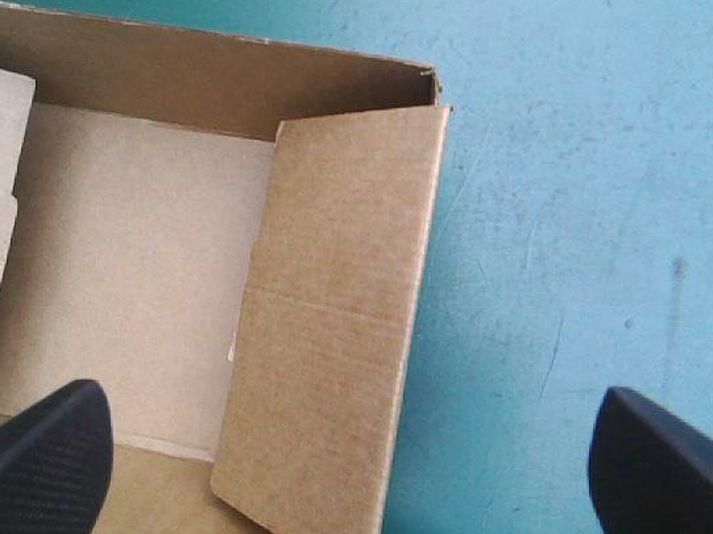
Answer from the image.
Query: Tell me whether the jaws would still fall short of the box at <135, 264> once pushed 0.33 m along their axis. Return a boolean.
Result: False
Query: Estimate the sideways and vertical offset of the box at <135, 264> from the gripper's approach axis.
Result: Left by 11.7 cm; down by 5.6 cm
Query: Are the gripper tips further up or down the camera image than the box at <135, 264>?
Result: Down
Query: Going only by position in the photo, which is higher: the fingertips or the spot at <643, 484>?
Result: The fingertips
